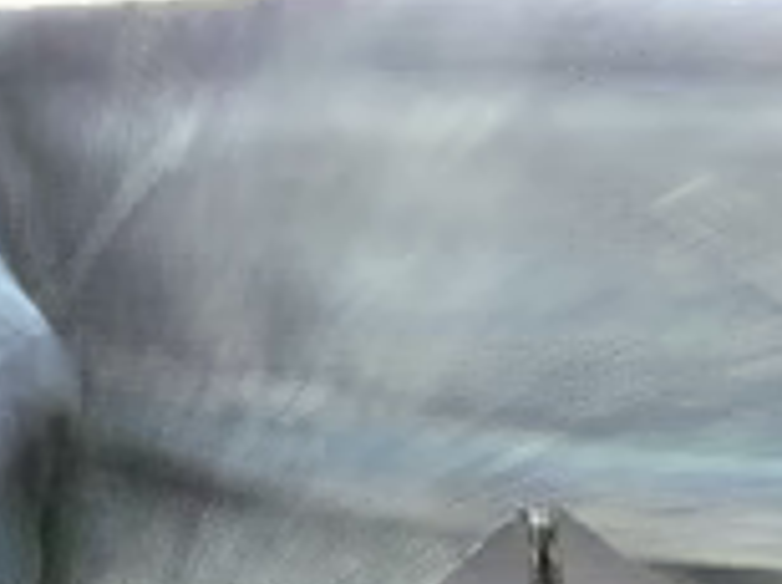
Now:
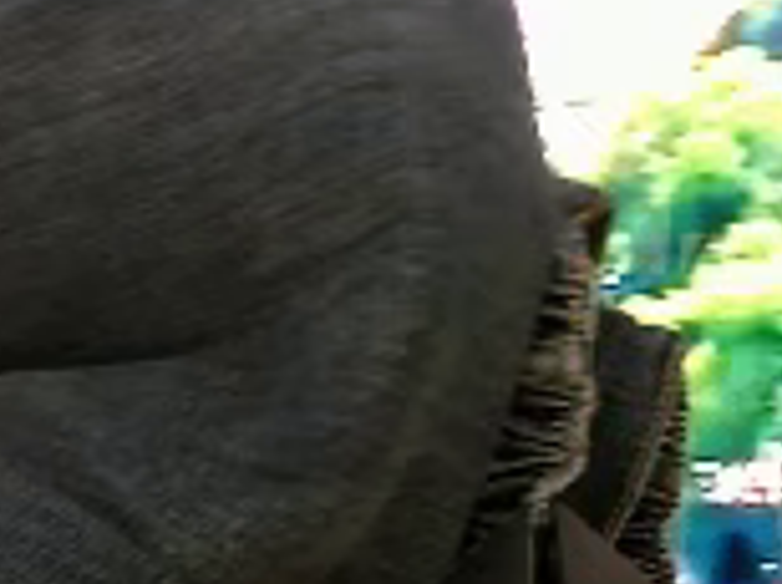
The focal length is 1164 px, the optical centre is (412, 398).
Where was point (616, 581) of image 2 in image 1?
on the gripper
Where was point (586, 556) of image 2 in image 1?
on the gripper
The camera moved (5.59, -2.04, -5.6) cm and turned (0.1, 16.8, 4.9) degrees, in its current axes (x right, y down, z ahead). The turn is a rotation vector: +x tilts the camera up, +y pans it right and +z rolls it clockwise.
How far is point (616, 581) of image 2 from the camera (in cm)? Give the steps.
Match in image 1: it moves with the camera, so can't triangulate
Depth by eye ≈ 13.7 cm
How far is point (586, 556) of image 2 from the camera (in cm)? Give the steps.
Match in image 1: it moves with the camera, so can't triangulate
Depth by eye ≈ 14.6 cm
